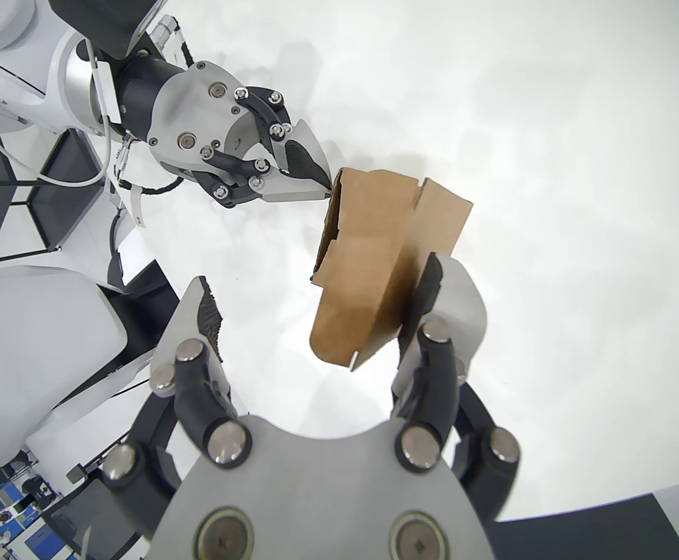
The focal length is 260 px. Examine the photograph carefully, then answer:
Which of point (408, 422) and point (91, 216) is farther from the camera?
point (91, 216)

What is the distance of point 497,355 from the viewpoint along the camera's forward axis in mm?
233

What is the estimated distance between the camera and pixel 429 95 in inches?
7.73

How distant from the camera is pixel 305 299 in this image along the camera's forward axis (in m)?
0.283

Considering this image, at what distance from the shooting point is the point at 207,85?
0.158 m

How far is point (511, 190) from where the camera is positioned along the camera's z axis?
196mm

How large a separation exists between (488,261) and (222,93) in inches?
9.44

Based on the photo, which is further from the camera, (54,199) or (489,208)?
(54,199)

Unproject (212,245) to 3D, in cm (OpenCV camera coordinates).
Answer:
(-13.8, -2.9, 30.3)

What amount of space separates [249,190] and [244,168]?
1.4 cm

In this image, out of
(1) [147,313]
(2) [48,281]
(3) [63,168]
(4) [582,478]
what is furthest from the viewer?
(3) [63,168]

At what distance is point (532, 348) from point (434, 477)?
0.238 metres

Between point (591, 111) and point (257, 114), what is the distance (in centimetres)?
24.2

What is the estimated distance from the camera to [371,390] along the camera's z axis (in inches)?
11.31

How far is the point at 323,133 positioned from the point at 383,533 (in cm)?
25.5

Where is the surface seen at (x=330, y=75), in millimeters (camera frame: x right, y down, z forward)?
(3, -169, 215)

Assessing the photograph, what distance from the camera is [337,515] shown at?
46 millimetres

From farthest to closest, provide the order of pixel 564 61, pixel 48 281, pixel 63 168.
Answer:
pixel 63 168 > pixel 48 281 > pixel 564 61

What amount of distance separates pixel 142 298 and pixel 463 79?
2.791ft

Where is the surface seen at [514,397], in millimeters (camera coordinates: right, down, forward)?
(184, 126, 237)

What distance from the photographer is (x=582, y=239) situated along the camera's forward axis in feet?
0.617

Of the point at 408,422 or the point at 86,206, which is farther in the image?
the point at 86,206

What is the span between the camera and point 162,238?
1.065 ft
